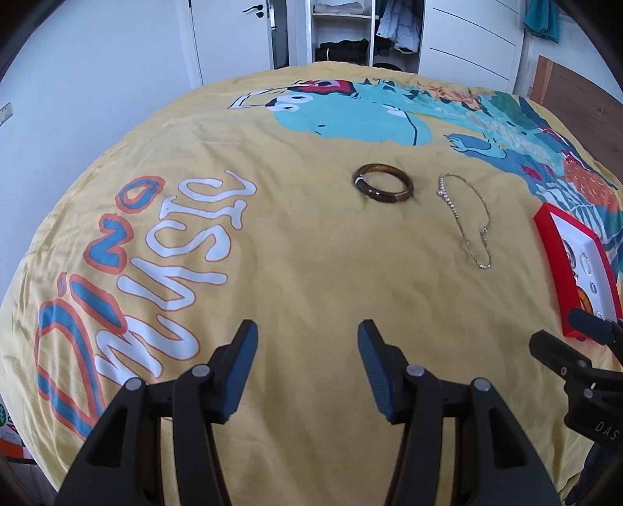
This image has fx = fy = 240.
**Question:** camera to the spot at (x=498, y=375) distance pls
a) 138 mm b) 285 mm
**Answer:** a

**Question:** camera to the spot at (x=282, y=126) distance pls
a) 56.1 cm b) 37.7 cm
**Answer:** b

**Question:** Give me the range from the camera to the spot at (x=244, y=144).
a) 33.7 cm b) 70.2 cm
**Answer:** a

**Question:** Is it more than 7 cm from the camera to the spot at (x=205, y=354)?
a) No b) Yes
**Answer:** b

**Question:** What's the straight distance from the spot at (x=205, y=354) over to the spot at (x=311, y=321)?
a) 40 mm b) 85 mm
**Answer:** b

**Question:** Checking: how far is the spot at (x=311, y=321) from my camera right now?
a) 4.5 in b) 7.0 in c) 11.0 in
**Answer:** b

